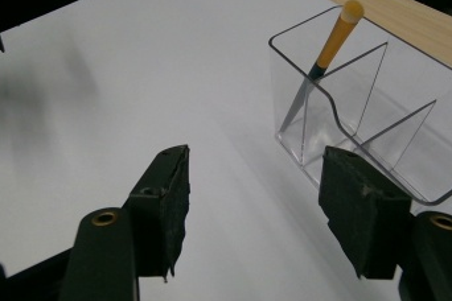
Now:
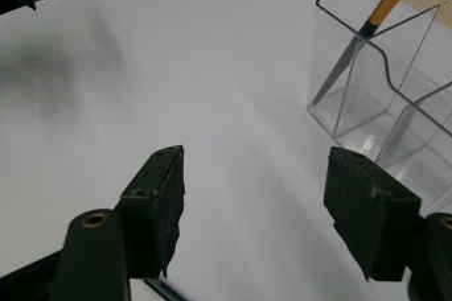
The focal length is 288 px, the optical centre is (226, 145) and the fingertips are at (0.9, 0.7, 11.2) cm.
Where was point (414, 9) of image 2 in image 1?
[361, 49]
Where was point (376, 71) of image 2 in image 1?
[326, 111]
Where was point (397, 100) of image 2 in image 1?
[347, 141]
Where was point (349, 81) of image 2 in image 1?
[306, 117]
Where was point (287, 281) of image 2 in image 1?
out of view
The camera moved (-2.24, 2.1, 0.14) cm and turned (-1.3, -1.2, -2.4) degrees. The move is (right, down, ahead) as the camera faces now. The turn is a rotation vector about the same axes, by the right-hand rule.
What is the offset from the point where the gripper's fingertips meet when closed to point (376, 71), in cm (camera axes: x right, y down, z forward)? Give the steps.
Same point in image 1: (326, 111)
Lens distortion: small
Corrected for the turn = (326, 111) rotated by (1.3, 1.2, 2.4) degrees = (335, 108)
Parallax in x = 335 - 376 = -41 px
Pixels from centre = 335 - 226 = 109 px
Depth = (focal length * move right - pixels from centre * move ahead) / parallax = (288 * (-2.24) - 109 * 0.14) / (-41) = (-645.12 - 15.26) / (-41) = -660.38 / (-41) = 16.1 cm
Right of the camera = (x - centre x) * depth / focal length = (376 - 226) * 16.1 / 288 = 8.4 cm
Down from the camera = (y - centre y) * depth / focal length = (71 - 145) * 16.1 / 288 = -4.1 cm
Offset = (right, down, depth) - fingertips = (8.4, -4.1, 16.1) - (0.9, 0.7, 11.2) = (7.5, -4.8, 4.9) cm
Would closing now pinch that exact spot? no
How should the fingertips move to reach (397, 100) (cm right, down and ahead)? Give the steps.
Same point in image 1: (347, 141)
Lens distortion: small
Corrected for the turn = (347, 141) rotated by (1.3, 1.2, 2.4) degrees = (354, 140)
Parallax in x = 354 - 397 = -43 px
Pixels from centre = 354 - 226 = 128 px
Depth = (focal length * move right - pixels from centre * move ahead) / parallax = (288 * (-2.24) - 128 * 0.14) / (-43) = (-645.12 - 17.92) / (-43) = -663.04 / (-43) = 15.4 cm
Right of the camera = (x - centre x) * depth / focal length = (397 - 226) * 15.4 / 288 = 9.1 cm
Down from the camera = (y - centre y) * depth / focal length = (100 - 145) * 15.4 / 288 = -2.4 cm
Offset = (right, down, depth) - fingertips = (9.1, -2.4, 15.4) - (0.9, 0.7, 11.2) = (8.2, -3.1, 4.2) cm
Would closing now pinch that exact spot? no
